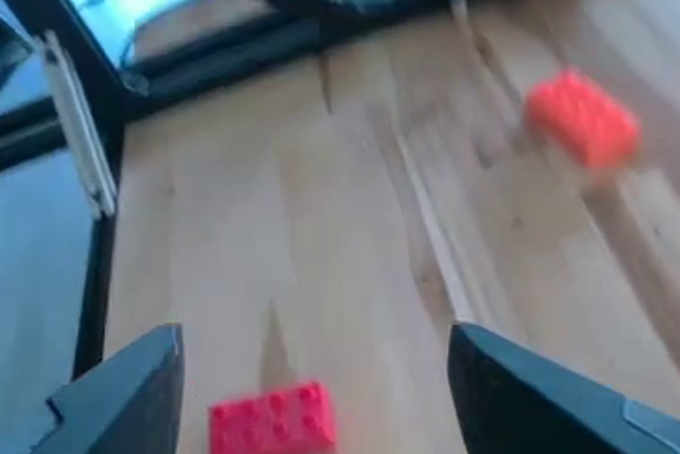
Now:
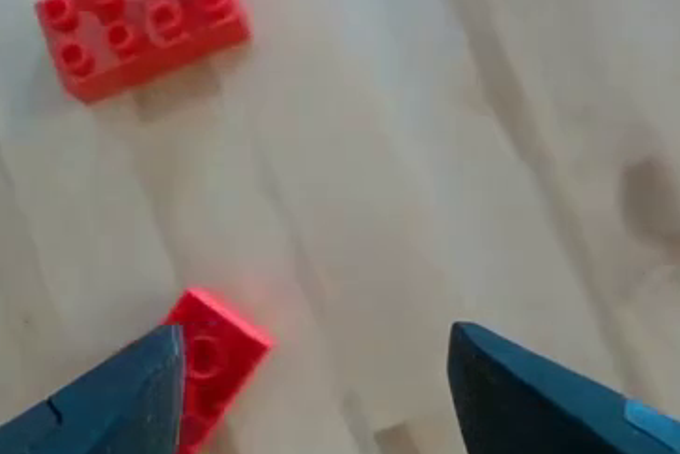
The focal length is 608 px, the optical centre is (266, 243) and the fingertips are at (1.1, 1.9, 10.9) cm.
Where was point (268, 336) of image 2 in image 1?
out of view
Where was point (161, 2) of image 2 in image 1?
[280, 421]
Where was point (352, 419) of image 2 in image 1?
out of view
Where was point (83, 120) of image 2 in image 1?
out of view
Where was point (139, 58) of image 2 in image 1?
[261, 451]
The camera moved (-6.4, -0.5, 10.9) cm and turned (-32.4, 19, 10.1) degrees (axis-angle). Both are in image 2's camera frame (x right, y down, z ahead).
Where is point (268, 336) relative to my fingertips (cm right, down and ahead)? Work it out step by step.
Same point in image 1: out of view, so can't triangulate
Depth by eye ≈ 20.4 cm
Right of the camera = (x − centre x) × depth ÷ focal length = (268 − 266) × 20.4 ÷ 608 = 0.1 cm
Down from the camera = (y − centre y) × depth ÷ focal length = (336 − 243) × 20.4 ÷ 608 = 3.1 cm
Offset = (right, down, depth) − fingertips = (0.1, 3.1, 20.4) − (1.1, 1.9, 10.9) = (-1.0, 1.2, 9.5) cm
Would the fingertips close on that exact spot? no
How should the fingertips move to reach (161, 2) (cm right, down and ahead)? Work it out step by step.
Same point in image 1: (280, 421)
Lens distortion: small
With the camera's turn undone = (280, 421) rotated by (32.4, -19, -10.1) degrees = (69, 80)
Disparity in x = 69 − 161 = -92 px
Pixels from centre = 69 − 266 = -197 px
Depth = (focal length × move right − pixels from centre × move ahead) ÷ disparity = (608 × (-6.4) − (-197) × 10.9) ÷ (-92) = (-3891.2 − (-2147.3)) ÷ (-92) = -1743.9 ÷ (-92) = 19.0 cm
Right of the camera = (x − centre x) × depth ÷ focal length = (161 − 266) × 19.0 ÷ 608 = -3.3 cm
Down from the camera = (y − centre y) × depth ÷ focal length = (2 − 243) × 19.0 ÷ 608 = -7.5 cm
Offset = (right, down, depth) − fingertips = (-3.3, -7.5, 19.0) − (1.1, 1.9, 10.9) = (-4.4, -9.4, 8.1) cm
Would the fingertips close on that exact spot? no
